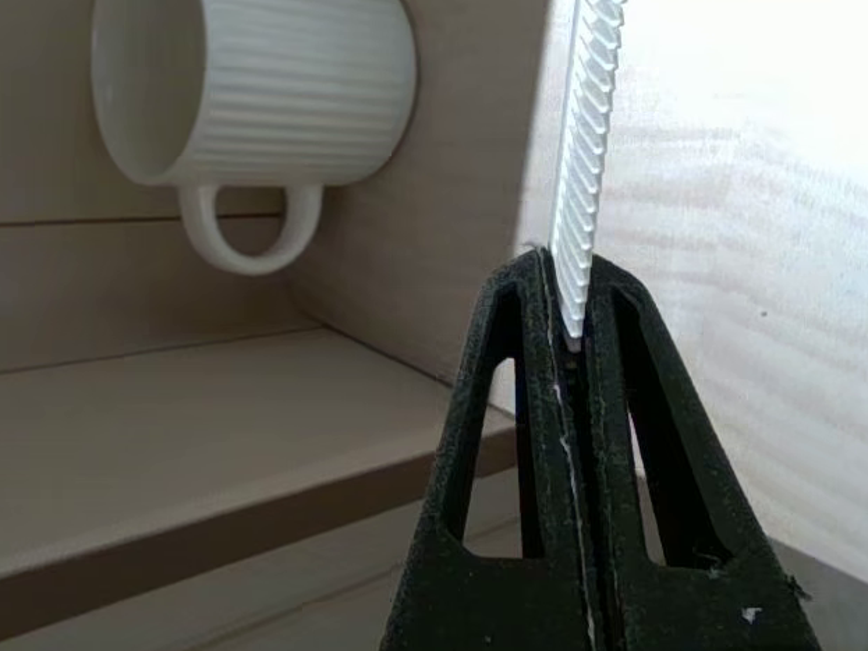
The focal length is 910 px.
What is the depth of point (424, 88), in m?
0.36
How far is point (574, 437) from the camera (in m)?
0.10
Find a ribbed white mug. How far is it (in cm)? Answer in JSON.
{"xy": [254, 69], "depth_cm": 30.7}
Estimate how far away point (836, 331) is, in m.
0.26
